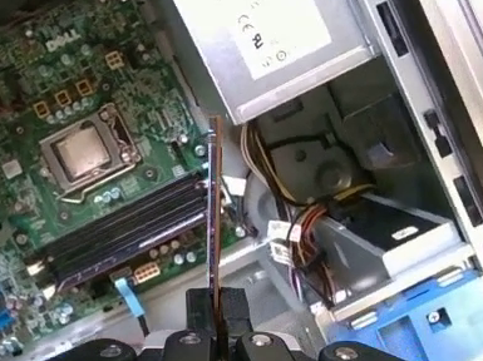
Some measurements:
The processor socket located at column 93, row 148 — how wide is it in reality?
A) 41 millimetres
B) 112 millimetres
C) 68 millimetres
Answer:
C) 68 millimetres
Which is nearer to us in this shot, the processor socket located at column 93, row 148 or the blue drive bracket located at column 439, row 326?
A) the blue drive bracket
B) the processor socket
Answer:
A) the blue drive bracket
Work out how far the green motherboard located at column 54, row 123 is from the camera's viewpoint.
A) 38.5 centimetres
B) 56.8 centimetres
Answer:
A) 38.5 centimetres
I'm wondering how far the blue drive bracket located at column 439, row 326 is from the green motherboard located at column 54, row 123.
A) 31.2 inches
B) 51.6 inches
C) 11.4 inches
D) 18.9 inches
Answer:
C) 11.4 inches
